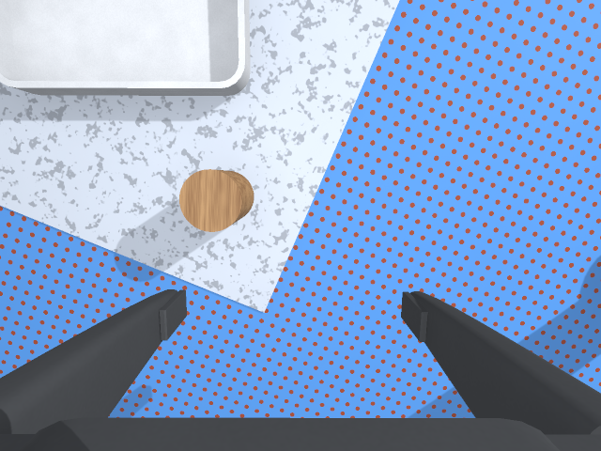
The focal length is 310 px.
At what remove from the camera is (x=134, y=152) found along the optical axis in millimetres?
229

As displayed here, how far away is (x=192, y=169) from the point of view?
23.1 centimetres

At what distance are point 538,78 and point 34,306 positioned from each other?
0.418 metres

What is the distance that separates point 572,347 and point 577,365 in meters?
0.018

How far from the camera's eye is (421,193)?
0.764 ft

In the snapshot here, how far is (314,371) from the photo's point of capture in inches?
10.10

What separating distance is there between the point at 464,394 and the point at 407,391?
0.204 m

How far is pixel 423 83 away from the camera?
0.725 ft

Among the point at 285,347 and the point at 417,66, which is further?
the point at 285,347

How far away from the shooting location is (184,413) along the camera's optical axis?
26.4cm

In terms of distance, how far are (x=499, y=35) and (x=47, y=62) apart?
314mm

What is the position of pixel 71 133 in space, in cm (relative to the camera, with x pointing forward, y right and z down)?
(22.8, -16.7, -6.7)

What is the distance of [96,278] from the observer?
24.6 centimetres

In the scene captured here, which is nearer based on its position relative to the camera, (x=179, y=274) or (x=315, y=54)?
(x=315, y=54)

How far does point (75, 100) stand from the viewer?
0.224 m

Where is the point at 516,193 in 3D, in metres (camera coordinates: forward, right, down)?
(0.232, 0.160, -0.024)
